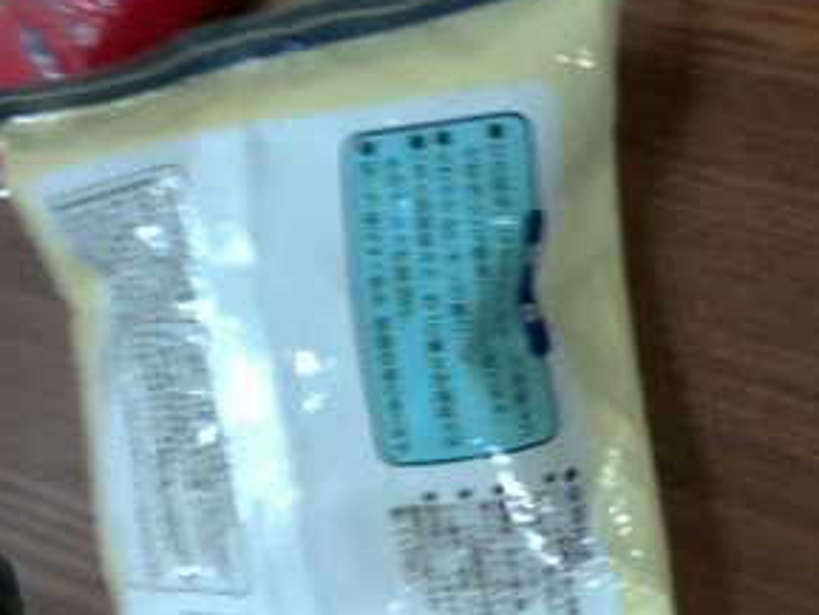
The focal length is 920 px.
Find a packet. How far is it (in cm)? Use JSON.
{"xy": [318, 191], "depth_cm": 16.1}
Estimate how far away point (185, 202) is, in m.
0.169
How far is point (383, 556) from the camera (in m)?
0.168
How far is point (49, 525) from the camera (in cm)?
23.1
